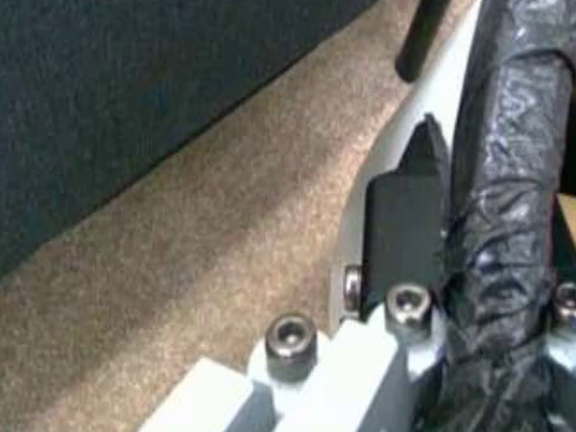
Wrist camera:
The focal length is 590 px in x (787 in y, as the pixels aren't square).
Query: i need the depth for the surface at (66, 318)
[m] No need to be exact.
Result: approximately 0.44 m
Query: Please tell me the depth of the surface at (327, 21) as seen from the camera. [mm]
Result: approximately 287 mm
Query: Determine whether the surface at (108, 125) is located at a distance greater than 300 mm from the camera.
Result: no
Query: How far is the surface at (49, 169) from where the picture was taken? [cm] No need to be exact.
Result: approximately 21 cm
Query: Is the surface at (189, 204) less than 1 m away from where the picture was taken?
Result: yes
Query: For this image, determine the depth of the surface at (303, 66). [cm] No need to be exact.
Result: approximately 54 cm
